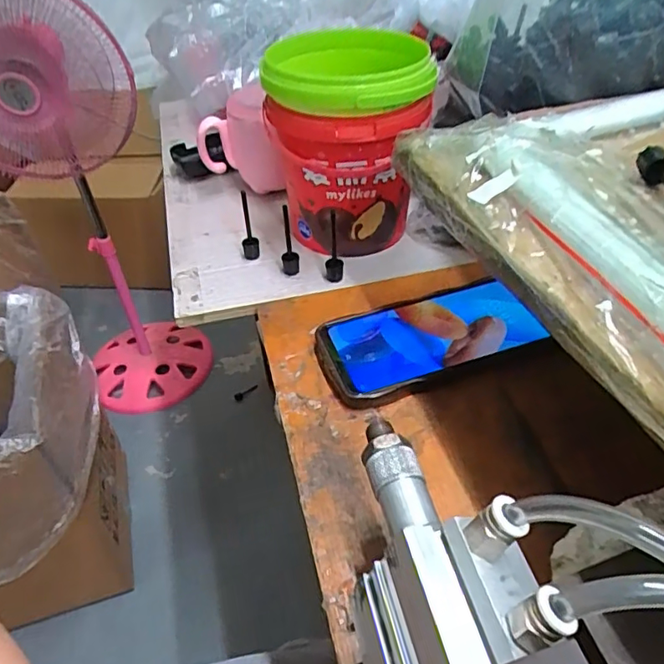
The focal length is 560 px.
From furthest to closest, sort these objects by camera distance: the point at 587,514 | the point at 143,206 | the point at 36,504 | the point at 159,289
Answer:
the point at 159,289 > the point at 143,206 > the point at 36,504 > the point at 587,514

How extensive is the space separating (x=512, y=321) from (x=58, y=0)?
835mm

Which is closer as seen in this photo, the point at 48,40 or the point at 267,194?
the point at 267,194

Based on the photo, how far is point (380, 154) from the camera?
0.421 metres

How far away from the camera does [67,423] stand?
30.79 inches

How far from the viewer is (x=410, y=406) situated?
362 millimetres

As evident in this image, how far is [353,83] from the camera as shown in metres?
0.382

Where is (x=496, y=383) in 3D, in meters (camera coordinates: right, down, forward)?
(0.108, 0.034, 0.368)

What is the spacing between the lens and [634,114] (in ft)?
1.077

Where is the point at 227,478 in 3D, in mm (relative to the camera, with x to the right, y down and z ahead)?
(-220, 311, 1179)

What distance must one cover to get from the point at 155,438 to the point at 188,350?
233mm

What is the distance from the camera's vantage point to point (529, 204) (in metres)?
0.268

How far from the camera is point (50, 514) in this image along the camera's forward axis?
719 millimetres

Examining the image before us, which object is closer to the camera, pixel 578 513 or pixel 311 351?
pixel 578 513

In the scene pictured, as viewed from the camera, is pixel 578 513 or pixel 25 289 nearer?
pixel 578 513

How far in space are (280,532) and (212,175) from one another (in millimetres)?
734

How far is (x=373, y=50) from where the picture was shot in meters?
0.455

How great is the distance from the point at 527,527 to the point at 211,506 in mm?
1031

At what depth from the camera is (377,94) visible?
1.273 feet

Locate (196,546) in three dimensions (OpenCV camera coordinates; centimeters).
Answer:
(-26.4, 41.6, 108.1)

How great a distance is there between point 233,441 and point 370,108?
97.4cm

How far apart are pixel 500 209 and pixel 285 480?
3.136ft

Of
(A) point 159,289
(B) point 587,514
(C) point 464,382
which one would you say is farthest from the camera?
(A) point 159,289
